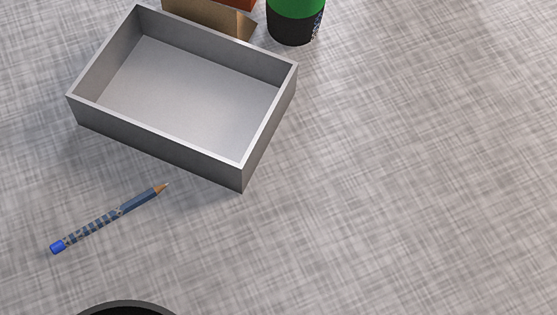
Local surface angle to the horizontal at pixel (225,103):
0°
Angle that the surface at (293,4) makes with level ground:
90°
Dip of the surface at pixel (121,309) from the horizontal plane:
73°
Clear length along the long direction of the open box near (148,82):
6 inches
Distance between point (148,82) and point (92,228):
5 inches
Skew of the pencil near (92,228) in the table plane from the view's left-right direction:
35°
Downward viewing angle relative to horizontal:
62°
